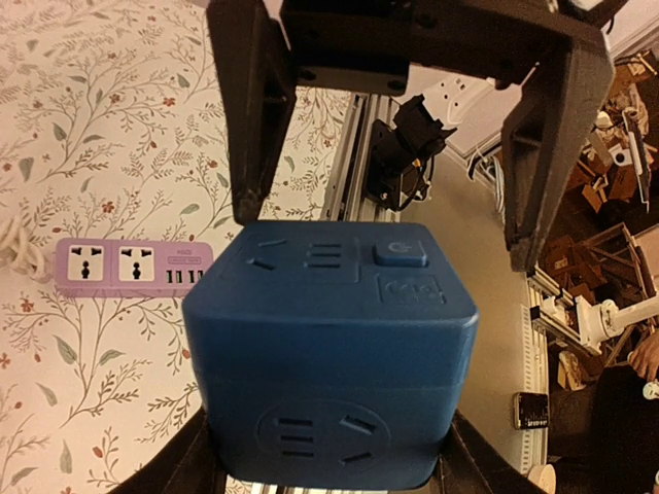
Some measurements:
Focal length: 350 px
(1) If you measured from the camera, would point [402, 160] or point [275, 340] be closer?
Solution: point [275, 340]
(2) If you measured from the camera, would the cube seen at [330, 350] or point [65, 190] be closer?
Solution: cube seen at [330, 350]
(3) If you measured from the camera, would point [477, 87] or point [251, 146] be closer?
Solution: point [251, 146]
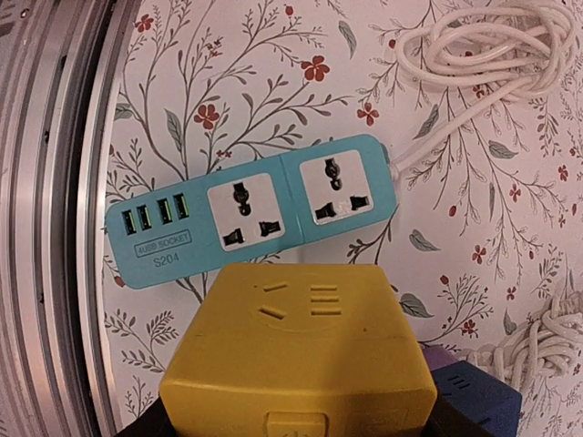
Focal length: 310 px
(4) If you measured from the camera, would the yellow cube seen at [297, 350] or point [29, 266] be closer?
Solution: yellow cube seen at [297, 350]
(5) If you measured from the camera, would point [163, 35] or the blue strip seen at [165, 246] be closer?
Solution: blue strip seen at [165, 246]
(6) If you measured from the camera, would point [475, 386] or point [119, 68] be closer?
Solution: point [475, 386]
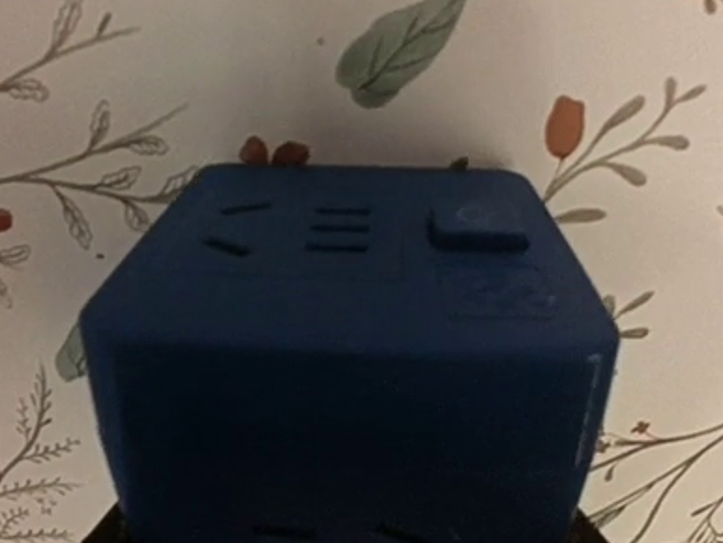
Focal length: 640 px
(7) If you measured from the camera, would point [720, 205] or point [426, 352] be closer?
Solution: point [426, 352]
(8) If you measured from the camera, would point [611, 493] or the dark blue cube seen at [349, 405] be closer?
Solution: dark blue cube seen at [349, 405]
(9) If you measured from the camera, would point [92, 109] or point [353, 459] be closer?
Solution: point [353, 459]
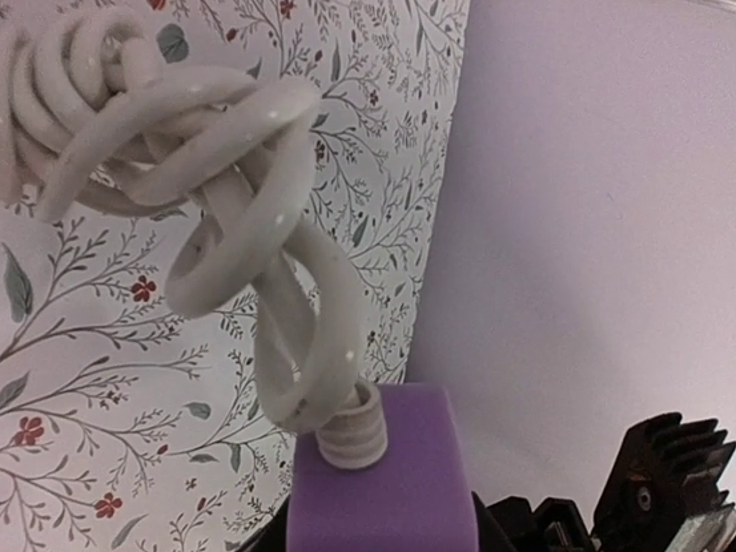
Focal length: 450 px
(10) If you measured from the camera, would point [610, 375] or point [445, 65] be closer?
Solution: point [445, 65]
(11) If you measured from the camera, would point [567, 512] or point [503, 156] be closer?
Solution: point [567, 512]
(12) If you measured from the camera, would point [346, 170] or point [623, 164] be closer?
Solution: point [346, 170]
